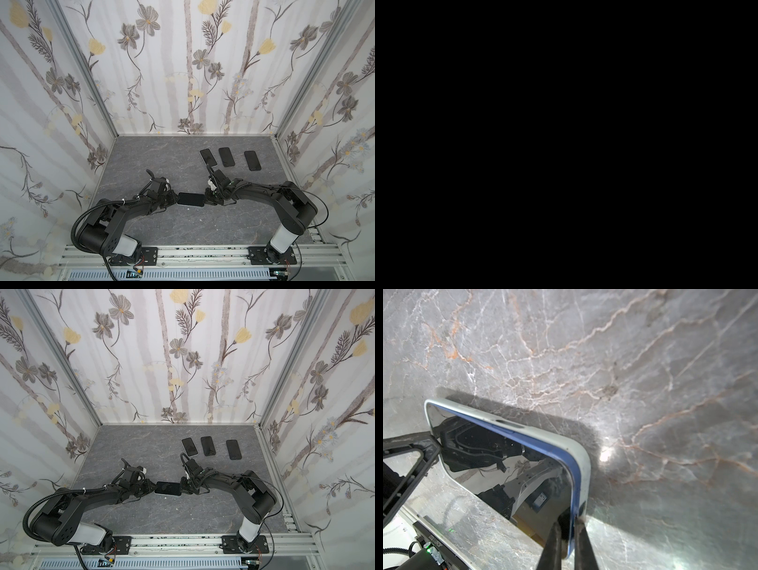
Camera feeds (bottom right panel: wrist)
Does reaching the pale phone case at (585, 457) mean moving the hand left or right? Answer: Right
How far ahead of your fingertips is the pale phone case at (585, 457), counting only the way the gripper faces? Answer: 12 mm
